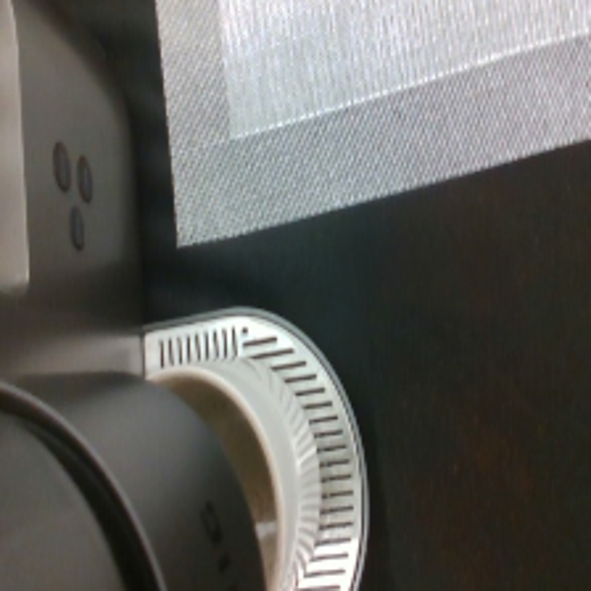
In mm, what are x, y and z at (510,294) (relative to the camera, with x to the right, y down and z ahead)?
(120, -1, 379)

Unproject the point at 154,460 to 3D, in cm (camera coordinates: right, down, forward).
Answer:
(-3.6, 2.6, 15.5)

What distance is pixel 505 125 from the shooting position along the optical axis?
1.262ft

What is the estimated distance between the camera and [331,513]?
367 mm

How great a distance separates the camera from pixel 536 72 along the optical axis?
1.257 ft

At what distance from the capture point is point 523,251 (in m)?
0.379

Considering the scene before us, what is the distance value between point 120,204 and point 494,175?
22.1 centimetres

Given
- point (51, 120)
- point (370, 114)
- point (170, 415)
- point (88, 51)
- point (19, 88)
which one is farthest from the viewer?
point (370, 114)

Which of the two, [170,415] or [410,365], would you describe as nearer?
[170,415]

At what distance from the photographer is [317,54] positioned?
0.407 meters

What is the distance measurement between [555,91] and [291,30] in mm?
160

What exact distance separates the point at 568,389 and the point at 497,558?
76mm

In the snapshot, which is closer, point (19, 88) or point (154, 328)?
point (19, 88)

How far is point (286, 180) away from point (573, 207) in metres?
0.169

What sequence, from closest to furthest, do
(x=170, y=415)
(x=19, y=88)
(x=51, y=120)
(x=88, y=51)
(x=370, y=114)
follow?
1. (x=170, y=415)
2. (x=19, y=88)
3. (x=51, y=120)
4. (x=88, y=51)
5. (x=370, y=114)

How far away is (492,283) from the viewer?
381 millimetres

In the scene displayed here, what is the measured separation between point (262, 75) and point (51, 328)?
17.8 cm

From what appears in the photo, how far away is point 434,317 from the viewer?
1.266 ft

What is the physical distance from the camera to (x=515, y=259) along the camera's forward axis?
38.0cm

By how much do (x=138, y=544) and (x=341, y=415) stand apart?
9.49 inches

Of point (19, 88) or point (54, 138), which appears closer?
point (19, 88)

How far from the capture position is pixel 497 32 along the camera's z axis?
38.8 cm

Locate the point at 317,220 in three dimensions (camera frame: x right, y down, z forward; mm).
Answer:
(8, -31, 400)
